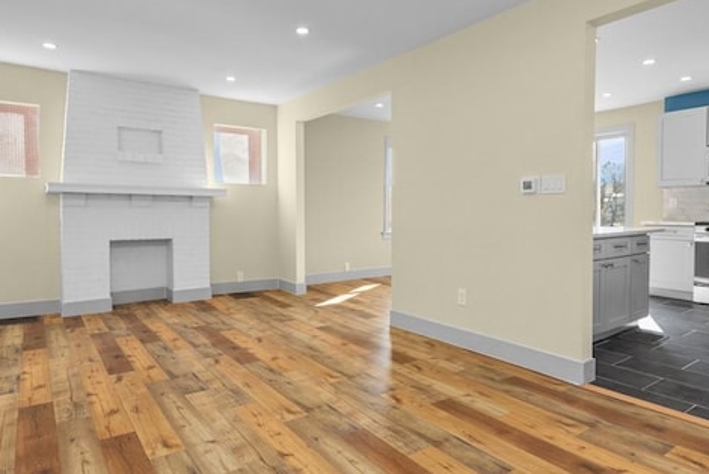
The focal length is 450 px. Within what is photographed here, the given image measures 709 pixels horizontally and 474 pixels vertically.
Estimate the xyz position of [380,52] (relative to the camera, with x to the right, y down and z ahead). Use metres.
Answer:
(0.25, -1.79, 4.29)

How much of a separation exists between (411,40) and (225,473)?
356cm

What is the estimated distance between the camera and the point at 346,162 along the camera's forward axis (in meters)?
7.37

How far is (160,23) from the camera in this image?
3.55m

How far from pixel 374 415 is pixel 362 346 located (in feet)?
4.29

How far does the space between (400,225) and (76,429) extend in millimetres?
3024

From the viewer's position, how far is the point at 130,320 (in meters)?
4.75

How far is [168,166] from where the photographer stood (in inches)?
220

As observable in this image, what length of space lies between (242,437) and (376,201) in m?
5.72

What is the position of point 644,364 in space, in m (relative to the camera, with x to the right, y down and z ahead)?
(2.14, 0.93, 3.46)

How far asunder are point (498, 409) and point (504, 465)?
0.58 metres

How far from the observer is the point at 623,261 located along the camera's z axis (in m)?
4.14

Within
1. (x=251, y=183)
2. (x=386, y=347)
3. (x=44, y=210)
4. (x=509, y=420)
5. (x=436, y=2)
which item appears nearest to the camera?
(x=509, y=420)

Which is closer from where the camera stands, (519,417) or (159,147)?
(519,417)

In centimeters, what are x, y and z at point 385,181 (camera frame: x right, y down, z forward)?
(53, -97, 784)

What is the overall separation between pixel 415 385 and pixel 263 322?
7.07ft

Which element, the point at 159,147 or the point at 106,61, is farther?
the point at 159,147

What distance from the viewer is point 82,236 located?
501 cm

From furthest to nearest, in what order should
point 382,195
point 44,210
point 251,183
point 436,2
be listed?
1. point 382,195
2. point 251,183
3. point 44,210
4. point 436,2

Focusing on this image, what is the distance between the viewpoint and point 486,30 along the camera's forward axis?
352cm

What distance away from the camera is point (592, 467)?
6.93 ft

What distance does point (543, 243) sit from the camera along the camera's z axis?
325 cm

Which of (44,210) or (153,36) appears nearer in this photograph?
(153,36)
